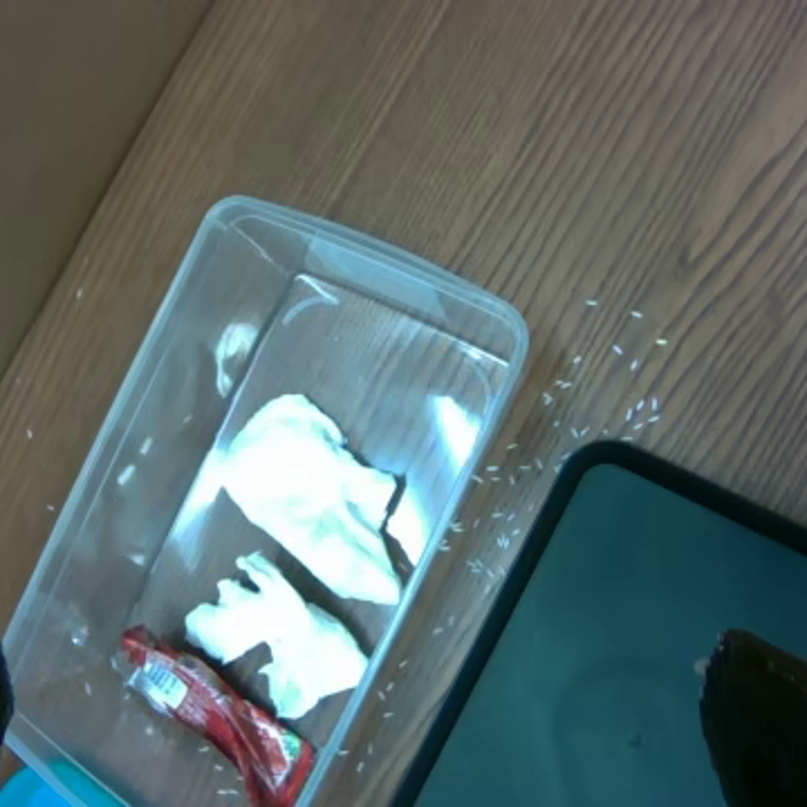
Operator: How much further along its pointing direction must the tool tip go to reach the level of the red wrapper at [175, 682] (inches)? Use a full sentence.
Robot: Looking down the gripper's axis, the fingertips are behind the red wrapper at [175, 682] by 10.1 inches.
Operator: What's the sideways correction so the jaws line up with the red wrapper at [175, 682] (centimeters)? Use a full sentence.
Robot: In the left-right direction, the red wrapper at [175, 682] is displaced from the claw by 10.8 centimeters left.
